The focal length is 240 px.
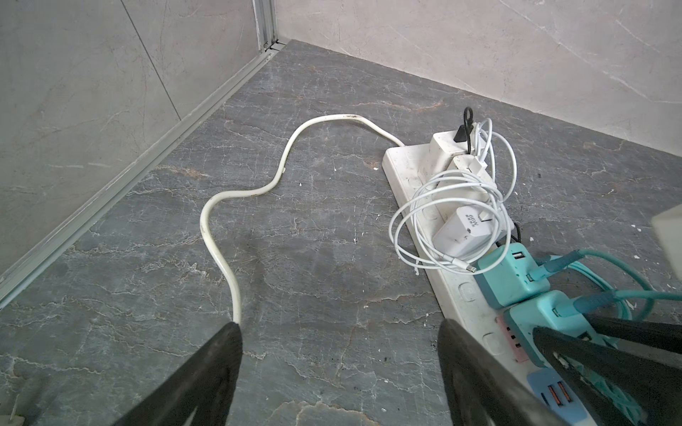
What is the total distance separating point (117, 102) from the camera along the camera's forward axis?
0.320 meters

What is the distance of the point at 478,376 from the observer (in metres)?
0.066

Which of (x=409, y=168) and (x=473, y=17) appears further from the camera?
(x=473, y=17)

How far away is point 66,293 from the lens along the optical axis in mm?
221

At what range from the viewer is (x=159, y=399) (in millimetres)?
58

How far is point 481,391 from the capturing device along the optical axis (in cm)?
6.5

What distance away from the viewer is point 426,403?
20.3 cm

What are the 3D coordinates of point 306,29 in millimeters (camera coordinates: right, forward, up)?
(-78, 531, 360)

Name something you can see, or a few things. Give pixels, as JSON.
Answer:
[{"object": "blue adapter", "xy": [549, 398]}]

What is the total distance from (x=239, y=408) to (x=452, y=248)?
21.9 cm

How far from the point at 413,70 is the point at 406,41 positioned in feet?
0.185

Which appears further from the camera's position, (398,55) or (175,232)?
(398,55)

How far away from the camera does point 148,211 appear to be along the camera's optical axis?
10.74 inches

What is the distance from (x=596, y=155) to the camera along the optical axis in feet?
1.342

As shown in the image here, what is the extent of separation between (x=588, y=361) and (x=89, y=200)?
0.529m

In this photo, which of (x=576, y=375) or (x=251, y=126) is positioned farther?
(x=251, y=126)

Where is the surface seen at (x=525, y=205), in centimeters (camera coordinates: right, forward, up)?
(25.8, 33.3, -0.5)

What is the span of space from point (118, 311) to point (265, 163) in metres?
0.207
